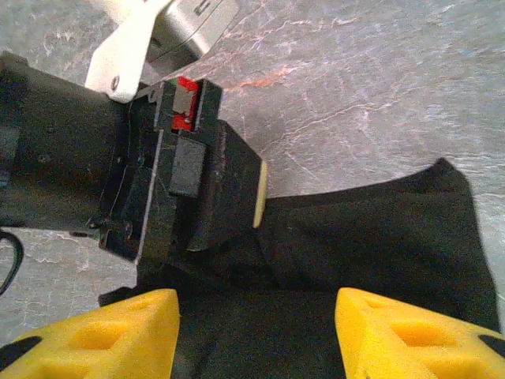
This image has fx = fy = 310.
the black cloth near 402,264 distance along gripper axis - 0.05 meters
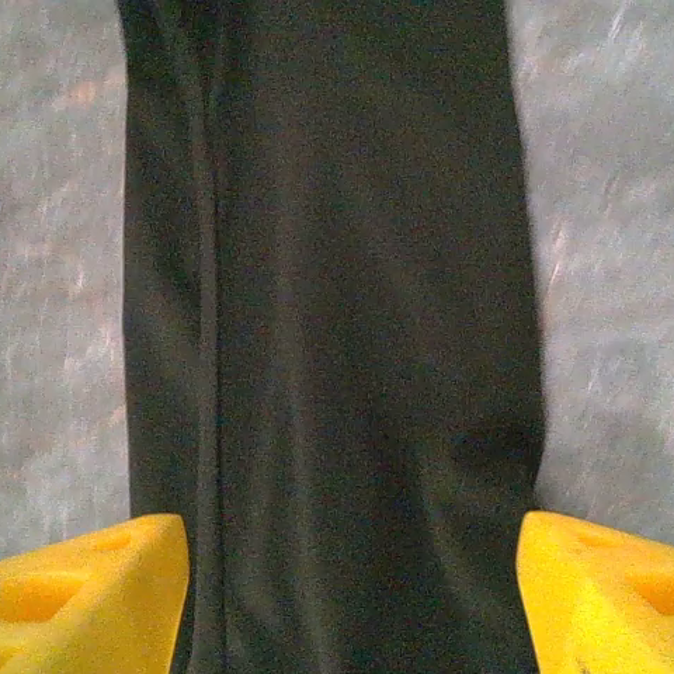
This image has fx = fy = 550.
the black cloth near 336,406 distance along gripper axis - 0.11 meters
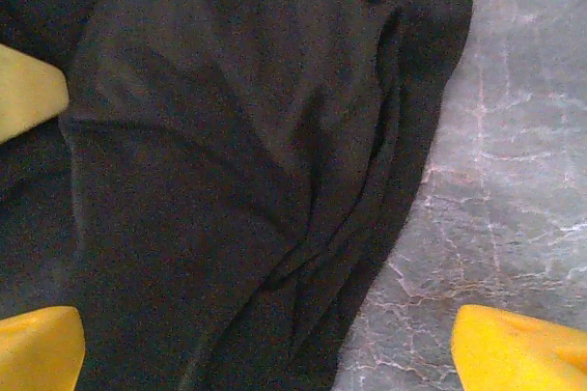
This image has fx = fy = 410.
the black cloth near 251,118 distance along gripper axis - 0.07 meters
